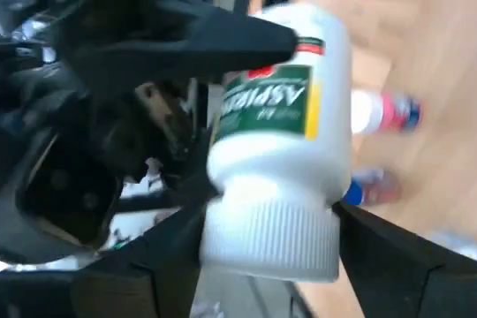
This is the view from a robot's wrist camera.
Q1. my fingertips and the white bottle @ (278, 163): how far apart?
A. 8 mm B. 31 mm C. 16 mm D. 60 mm
A1. B. 31 mm

